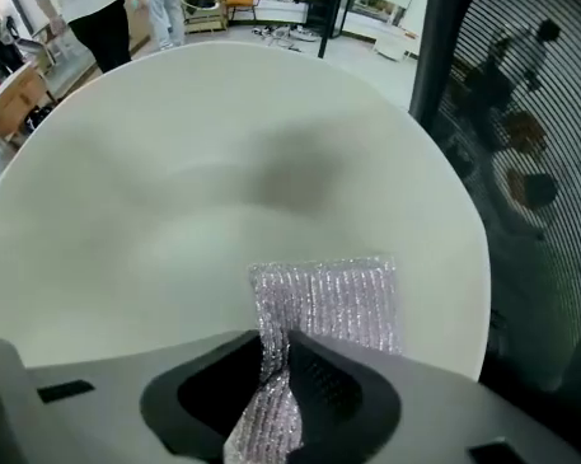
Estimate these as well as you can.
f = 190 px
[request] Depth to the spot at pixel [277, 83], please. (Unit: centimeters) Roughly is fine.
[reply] It's 12 centimeters away.
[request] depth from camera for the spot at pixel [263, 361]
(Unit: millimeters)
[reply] 102 millimeters, roughly.
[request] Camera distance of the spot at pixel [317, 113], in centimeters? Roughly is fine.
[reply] About 12 centimeters.
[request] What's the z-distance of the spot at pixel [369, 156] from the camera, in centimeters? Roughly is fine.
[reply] 11 centimeters.
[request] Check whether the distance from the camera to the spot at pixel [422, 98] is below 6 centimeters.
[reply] No.
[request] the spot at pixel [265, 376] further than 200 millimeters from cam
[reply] No.
